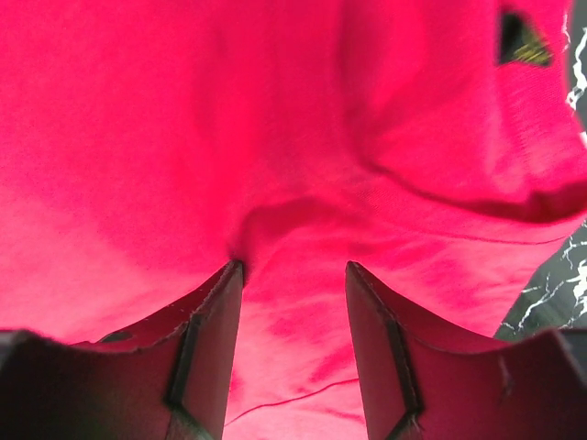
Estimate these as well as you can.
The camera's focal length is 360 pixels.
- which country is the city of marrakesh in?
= marrakesh is in morocco.
- Which of these two is further from the camera: the point at (486, 16), the point at (526, 157)?
= point at (526, 157)
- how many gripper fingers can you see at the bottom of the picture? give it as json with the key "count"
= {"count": 2}
- What is the depth value of the spot at (523, 41)? (in centimeters) No need to be exact. Digits only.
= 11
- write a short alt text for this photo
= a two-fingered black gripper over bright pinkish-red fabric lying on a dark surface with pale veins.
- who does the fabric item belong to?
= i can't tell who owns it from the photo.
